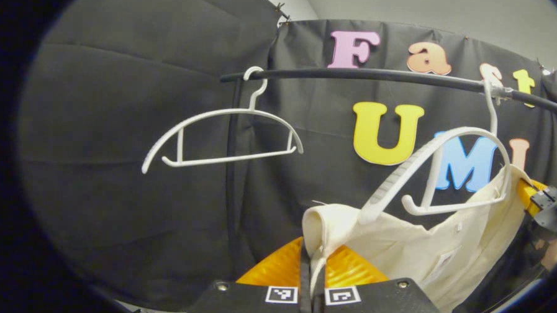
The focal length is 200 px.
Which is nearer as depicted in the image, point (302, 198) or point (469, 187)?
point (469, 187)

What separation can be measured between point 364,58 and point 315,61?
0.954 ft

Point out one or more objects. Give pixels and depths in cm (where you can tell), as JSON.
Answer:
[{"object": "black rail", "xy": [385, 75], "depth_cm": 23.5}, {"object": "white hanger", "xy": [432, 184]}, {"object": "cream garment", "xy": [410, 251]}, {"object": "black upright post", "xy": [230, 173], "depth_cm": 45.2}]

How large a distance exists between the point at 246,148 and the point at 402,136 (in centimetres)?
82.2

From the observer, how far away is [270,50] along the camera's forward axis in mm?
1134

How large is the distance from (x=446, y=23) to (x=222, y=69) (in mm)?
2694

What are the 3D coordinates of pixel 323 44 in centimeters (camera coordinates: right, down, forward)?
(25.3, -78.5, 102.2)

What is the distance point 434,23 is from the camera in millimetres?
1344

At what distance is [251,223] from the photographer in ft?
3.578

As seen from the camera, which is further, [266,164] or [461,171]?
[266,164]

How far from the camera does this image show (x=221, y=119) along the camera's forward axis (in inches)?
36.76

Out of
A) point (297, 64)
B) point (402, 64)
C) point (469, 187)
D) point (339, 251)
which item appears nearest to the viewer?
point (339, 251)

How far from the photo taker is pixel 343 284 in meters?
0.081

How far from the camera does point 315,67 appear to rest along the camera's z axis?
1.026 m

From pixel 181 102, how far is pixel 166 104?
0.234 ft

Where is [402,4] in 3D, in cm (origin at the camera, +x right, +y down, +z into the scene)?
(139.2, -207.6, 132.8)

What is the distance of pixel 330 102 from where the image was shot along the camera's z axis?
95.7cm

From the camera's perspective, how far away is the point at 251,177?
3.626ft
